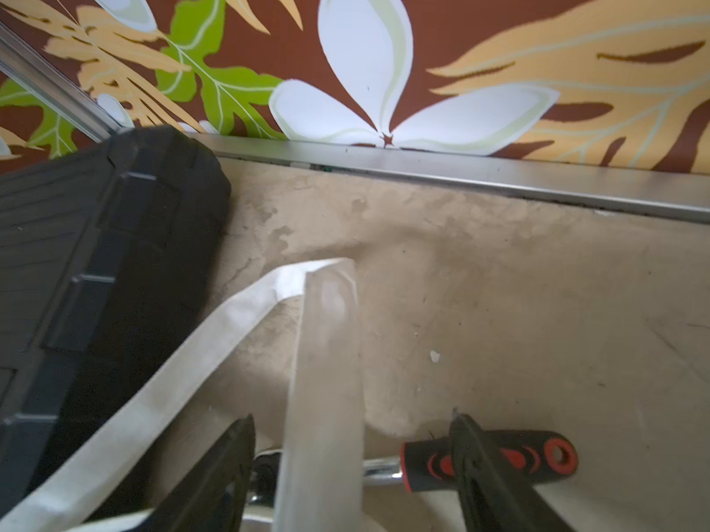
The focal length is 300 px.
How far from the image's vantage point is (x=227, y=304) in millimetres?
178

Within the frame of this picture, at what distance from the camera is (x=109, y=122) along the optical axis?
0.443m

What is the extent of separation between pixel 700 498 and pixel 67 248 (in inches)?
12.49

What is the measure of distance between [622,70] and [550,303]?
108mm

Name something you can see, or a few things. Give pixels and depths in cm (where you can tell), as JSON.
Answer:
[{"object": "white strap", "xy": [326, 369]}, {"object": "red-and-black-handled ratchet", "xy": [533, 455], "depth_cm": 11.5}]

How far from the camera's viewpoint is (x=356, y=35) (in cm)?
18.2

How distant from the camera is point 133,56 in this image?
0.293 metres

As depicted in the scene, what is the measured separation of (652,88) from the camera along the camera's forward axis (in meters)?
0.145

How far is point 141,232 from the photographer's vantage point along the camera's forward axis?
0.179m

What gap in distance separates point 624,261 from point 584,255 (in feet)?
0.052

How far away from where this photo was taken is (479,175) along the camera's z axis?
20.1cm

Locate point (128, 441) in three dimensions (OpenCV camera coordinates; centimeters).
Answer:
(-10.6, 7.6, 13.7)

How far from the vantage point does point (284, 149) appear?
0.287 meters

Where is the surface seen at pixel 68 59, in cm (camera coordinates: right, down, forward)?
(-34.6, -23.2, 35.1)

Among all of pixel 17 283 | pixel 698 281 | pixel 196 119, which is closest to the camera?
pixel 698 281

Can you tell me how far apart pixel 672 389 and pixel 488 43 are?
16.9 cm

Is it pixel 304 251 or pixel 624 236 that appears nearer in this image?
pixel 624 236
